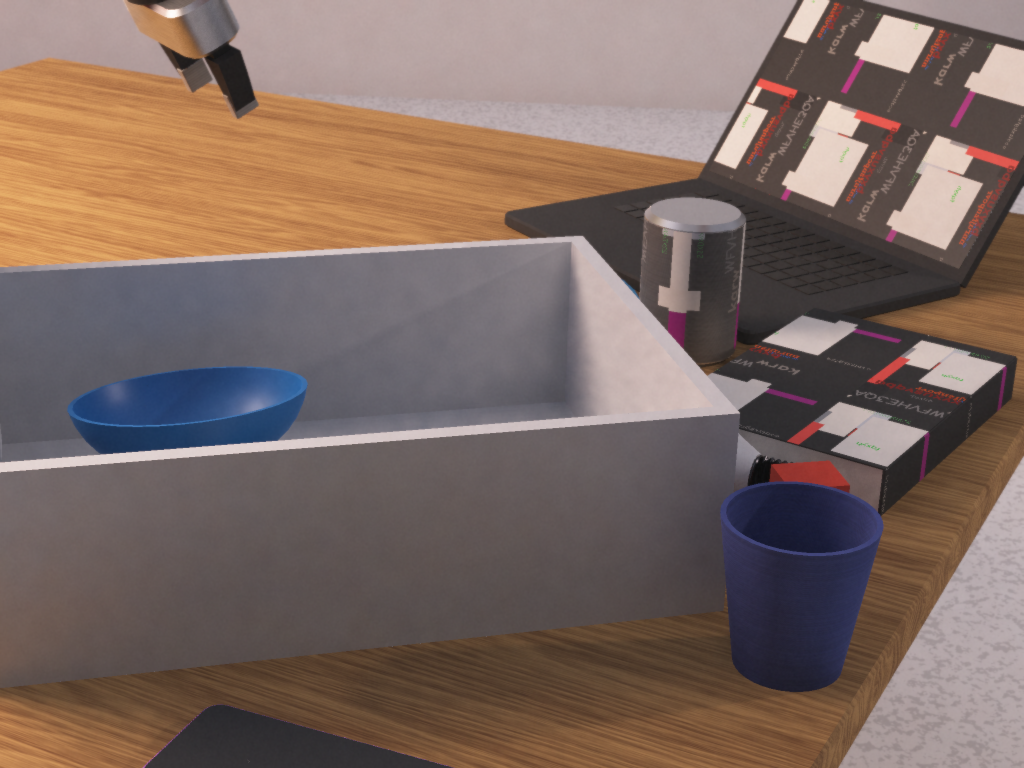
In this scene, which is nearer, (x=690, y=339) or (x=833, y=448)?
(x=833, y=448)

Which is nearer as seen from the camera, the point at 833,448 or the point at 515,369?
the point at 833,448

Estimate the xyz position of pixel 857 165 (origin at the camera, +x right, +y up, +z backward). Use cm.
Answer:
(30.8, 19.5, -159.1)

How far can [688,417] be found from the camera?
0.937 metres

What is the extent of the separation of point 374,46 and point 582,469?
371.9 cm

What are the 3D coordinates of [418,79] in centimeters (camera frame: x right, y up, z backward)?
(-23.8, 77.5, -454.7)

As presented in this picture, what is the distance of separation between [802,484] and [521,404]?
12.98 inches

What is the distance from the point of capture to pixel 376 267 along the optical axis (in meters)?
1.171

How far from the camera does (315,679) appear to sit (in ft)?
3.003

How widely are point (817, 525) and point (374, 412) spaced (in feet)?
1.221

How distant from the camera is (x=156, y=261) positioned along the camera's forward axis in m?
1.139

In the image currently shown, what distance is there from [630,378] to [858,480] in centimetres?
15.6

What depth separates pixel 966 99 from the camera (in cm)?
153.2

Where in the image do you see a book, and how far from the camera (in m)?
(864,399), 1.187 m

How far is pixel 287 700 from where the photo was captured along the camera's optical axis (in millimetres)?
897

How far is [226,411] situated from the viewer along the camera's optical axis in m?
1.111

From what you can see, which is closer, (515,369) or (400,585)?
(400,585)

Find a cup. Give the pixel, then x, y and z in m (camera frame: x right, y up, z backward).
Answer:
(791,589), at (0.138, -0.102, -0.883)

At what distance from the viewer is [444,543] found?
930 mm
